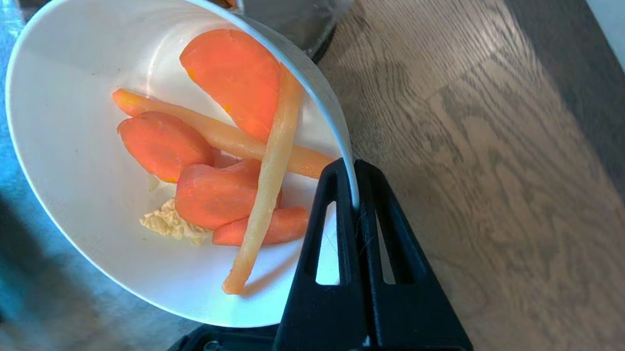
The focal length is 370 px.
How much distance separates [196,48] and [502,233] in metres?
0.61

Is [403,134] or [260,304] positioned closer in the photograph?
[260,304]

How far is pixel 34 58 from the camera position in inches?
4.36

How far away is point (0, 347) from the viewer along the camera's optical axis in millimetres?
1093

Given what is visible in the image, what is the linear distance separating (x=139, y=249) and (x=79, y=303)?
0.97m

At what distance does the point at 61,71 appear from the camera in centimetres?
12.2

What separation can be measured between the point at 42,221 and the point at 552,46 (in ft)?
3.37

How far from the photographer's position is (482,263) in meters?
0.63

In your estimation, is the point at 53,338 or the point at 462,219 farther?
the point at 53,338

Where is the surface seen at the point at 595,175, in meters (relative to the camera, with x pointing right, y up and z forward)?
(0.422, 0.000, 0.526)

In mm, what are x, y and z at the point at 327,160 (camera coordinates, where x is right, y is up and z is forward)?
(6, 6, 139)

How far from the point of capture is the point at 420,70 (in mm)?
525

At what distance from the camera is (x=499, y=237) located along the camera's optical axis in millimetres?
602

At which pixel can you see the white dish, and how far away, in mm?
(66, 131), 136 mm

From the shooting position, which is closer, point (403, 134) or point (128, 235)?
point (128, 235)

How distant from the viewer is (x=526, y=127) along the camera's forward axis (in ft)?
1.72

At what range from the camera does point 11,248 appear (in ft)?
2.93

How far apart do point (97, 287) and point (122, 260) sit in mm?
894
